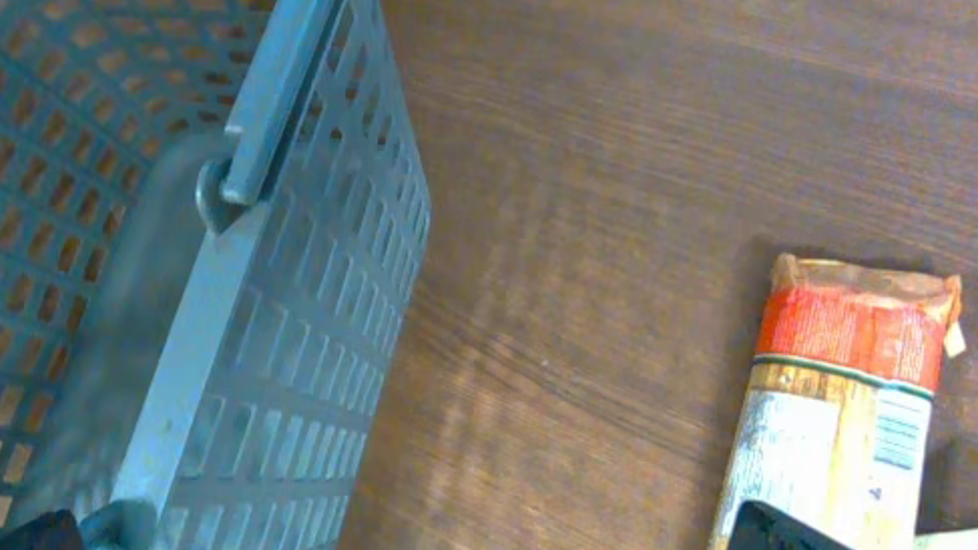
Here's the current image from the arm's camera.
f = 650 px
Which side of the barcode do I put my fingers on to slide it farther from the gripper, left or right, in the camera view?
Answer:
Left.
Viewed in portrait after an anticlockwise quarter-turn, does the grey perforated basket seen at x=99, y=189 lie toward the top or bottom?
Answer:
Bottom.
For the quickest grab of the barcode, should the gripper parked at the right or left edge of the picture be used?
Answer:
Right.
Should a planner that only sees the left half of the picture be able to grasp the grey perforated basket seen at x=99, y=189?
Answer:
Yes.
